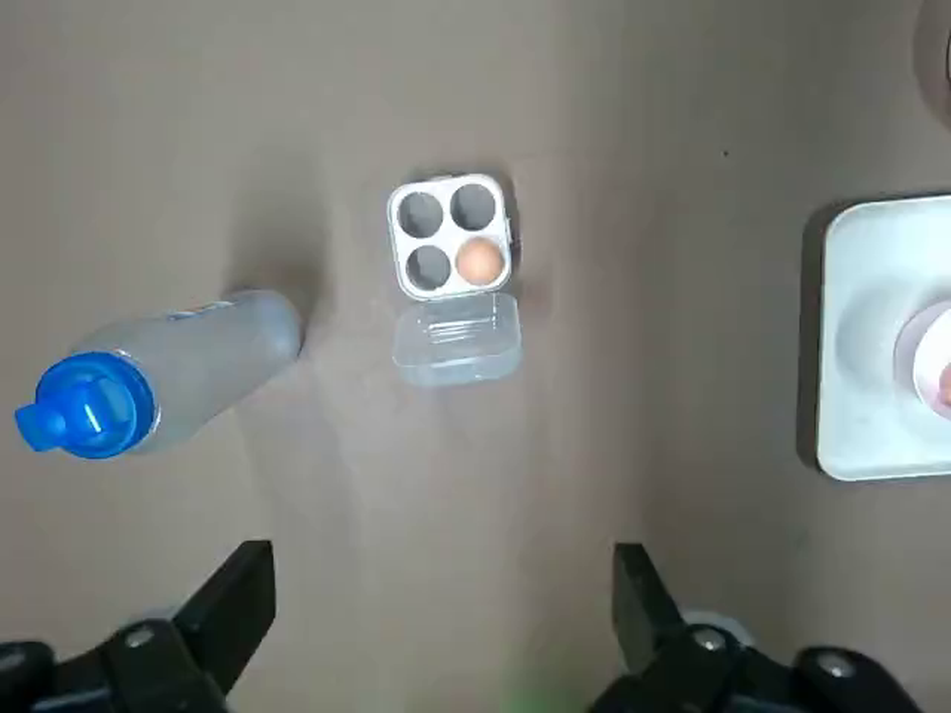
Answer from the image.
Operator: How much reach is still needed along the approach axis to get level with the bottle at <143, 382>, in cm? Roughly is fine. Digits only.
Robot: 18
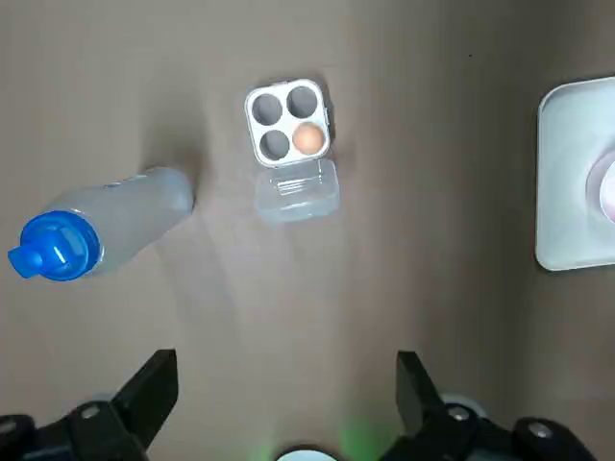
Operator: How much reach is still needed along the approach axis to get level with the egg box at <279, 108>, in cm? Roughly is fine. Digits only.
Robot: 37
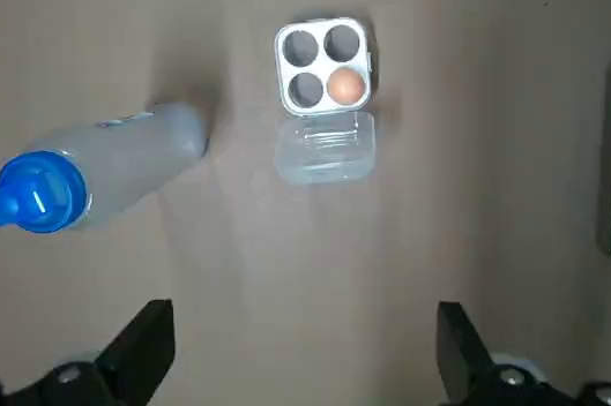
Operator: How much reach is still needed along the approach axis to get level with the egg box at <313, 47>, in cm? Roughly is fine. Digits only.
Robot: 38
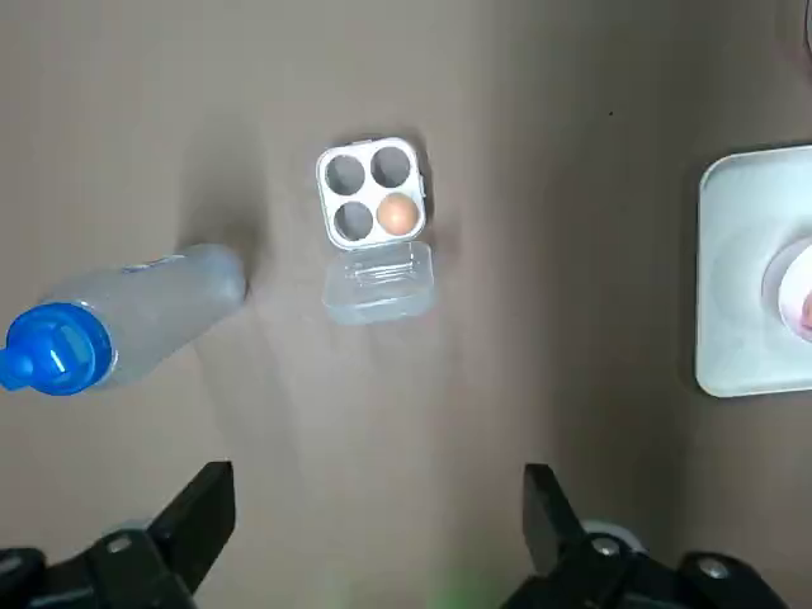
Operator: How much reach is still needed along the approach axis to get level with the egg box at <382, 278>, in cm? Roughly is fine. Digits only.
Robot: 36
